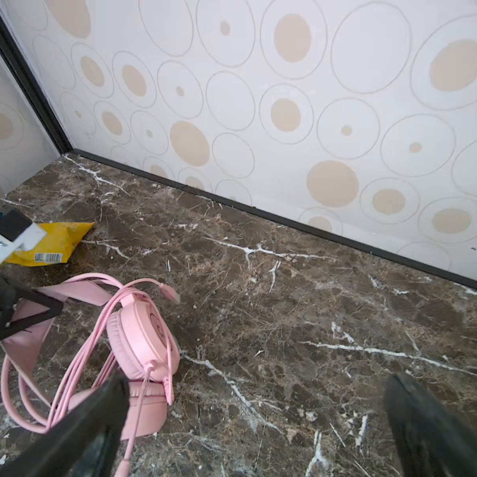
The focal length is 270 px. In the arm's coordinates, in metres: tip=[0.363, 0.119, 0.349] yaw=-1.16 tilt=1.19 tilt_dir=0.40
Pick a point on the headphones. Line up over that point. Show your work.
Headphones: pixel (143, 343)
Where the gripper would land: (251, 461)
Error right in the image ≈ -0.116 m
Error up in the image ≈ 0.086 m
Image right, in the arm's axes = (cos(yaw), sin(yaw)) = (cos(-1.16), sin(-1.16)) = (0.399, -0.917)
Image up, in the arm's axes = (-sin(yaw), cos(yaw)) = (0.917, 0.399)
Move = error right × image right + error up × image up = -0.116 × (0.399, -0.917) + 0.086 × (0.917, 0.399) = (0.033, 0.141) m
Goal = tip + move = (0.363, 0.119) + (0.033, 0.141) = (0.396, 0.260) m
Distance to move = √(0.033² + 0.141²) = 0.145 m
Already lined up (within 0.02 m)? 0.145 ≥ 0.02, so no
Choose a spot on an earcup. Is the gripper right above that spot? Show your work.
Earcup: pixel (153, 401)
Where the gripper would land: (251, 461)
Error right in the image ≈ -0.104 m
Error up in the image ≈ 0.041 m
Image right, in the arm's axes = (cos(yaw), sin(yaw)) = (cos(-1.16), sin(-1.16)) = (0.399, -0.917)
Image up, in the arm's axes = (-sin(yaw), cos(yaw)) = (0.917, 0.399)
Move = error right × image right + error up × image up = -0.104 × (0.399, -0.917) + 0.041 × (0.917, 0.399) = (-0.004, 0.112) m
Goal = tip + move = (0.363, 0.119) + (-0.004, 0.112) = (0.359, 0.231) m
Distance to move = √((-0.004)² + 0.112²) = 0.112 m
Lined up (within 0.02 m)? 0.112 ≥ 0.02, so no
